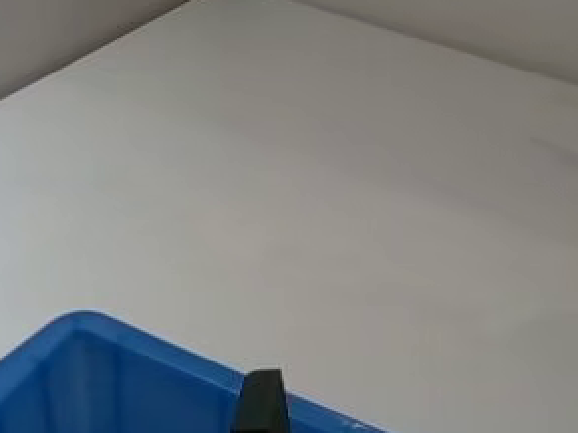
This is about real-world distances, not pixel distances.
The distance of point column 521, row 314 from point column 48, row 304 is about 10.1 inches.
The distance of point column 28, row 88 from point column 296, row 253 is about 9.7 inches.
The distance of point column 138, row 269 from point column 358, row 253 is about 5.0 inches.
